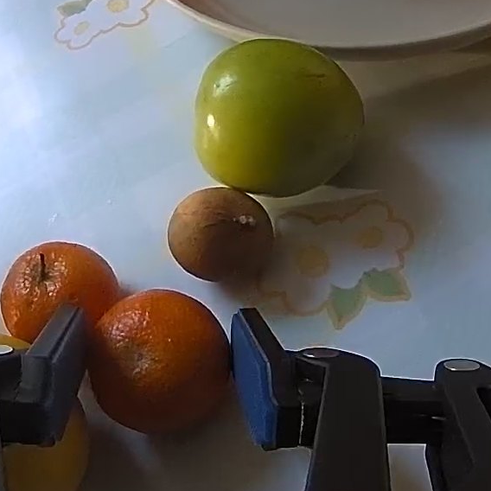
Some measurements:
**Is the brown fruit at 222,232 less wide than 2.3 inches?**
Yes.

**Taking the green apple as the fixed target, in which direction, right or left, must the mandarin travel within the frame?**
Right.

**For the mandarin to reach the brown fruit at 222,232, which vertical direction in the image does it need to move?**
Up.

